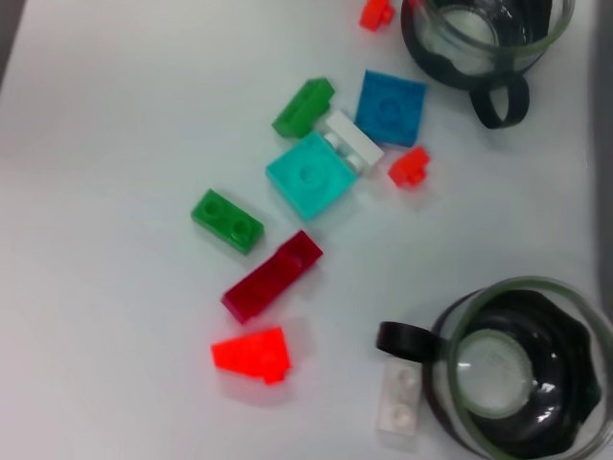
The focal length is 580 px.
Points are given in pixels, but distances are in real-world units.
est. distance the spot at pixel (x=442, y=387) to the spot at pixel (x=40, y=204) = 194 millimeters
the spot at pixel (x=484, y=56) z-depth = 265 millimeters
the spot at pixel (x=442, y=387) z-depth = 230 millimeters
the spot at pixel (x=273, y=65) distance from viewpoint = 299 millimeters
sensor-to-spot at pixel (x=529, y=123) distance = 305 millimeters
distance camera to the spot at pixel (x=40, y=204) = 267 millimeters
direct distance the spot at pixel (x=273, y=65)–the spot at pixel (x=529, y=123) = 136 millimeters
